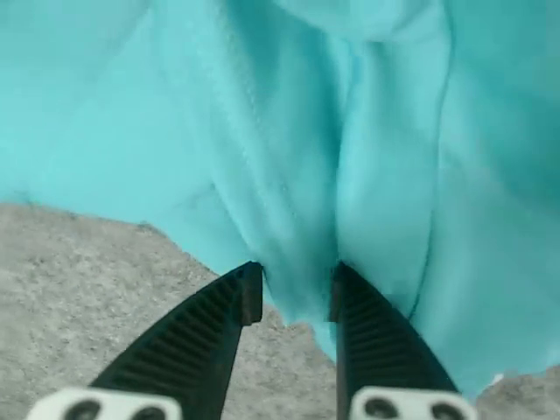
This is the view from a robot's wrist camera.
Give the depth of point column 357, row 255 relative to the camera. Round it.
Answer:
0.13 m
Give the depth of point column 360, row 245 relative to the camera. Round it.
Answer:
0.13 m
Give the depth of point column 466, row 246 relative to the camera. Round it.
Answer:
0.13 m
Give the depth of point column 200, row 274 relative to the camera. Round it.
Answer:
0.16 m
